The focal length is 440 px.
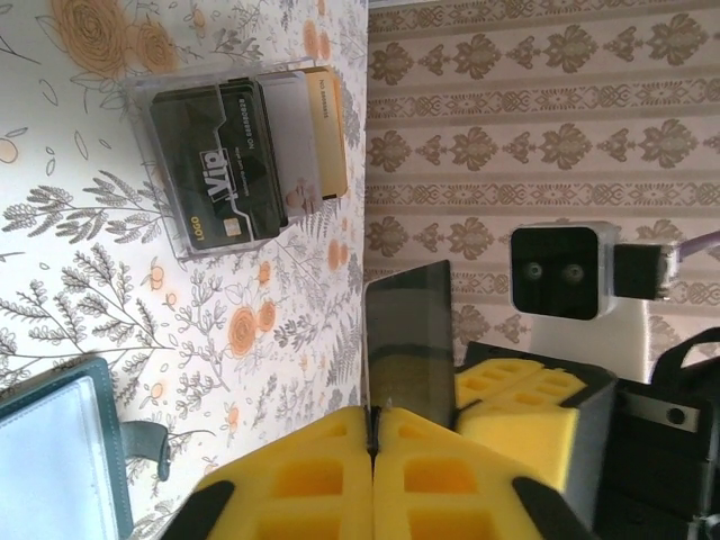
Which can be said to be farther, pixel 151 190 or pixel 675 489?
pixel 151 190

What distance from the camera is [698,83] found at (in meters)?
0.595

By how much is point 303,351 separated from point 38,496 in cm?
29.6

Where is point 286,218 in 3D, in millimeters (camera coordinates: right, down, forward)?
(-51, -34, 290)

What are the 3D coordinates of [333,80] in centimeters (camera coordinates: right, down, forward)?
(-2.1, -13.2, 30.3)

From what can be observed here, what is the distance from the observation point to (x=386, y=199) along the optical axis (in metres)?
0.732

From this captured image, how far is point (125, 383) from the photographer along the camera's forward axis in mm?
235

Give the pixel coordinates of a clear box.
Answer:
[231,163]

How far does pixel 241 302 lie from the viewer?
13.60 inches

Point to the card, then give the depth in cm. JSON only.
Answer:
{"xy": [411, 339], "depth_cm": 11.4}

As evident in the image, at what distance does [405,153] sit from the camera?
28.28 inches

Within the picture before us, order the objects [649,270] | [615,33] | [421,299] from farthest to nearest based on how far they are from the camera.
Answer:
[615,33]
[649,270]
[421,299]

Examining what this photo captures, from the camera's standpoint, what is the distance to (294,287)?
441 millimetres

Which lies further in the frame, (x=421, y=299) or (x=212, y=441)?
(x=212, y=441)

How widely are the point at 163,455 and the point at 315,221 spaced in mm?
305

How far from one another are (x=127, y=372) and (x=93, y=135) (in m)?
0.124

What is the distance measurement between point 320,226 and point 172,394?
269 mm

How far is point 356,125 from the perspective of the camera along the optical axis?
24.27 inches

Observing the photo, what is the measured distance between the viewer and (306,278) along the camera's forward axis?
0.469 meters
